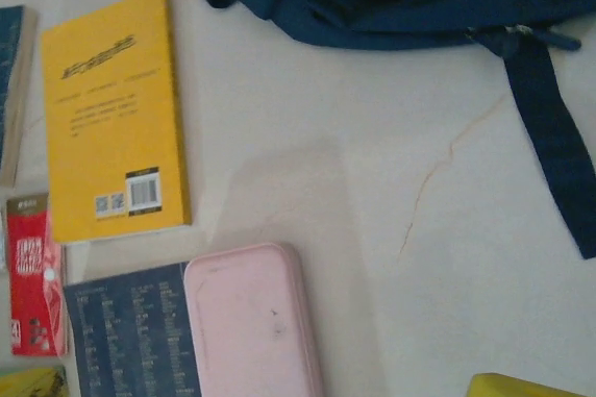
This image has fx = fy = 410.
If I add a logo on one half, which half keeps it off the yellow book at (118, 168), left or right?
Right.

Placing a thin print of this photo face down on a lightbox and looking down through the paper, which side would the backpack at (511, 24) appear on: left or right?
Left.

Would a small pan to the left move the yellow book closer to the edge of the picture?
No.

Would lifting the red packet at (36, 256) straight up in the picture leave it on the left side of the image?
Yes.

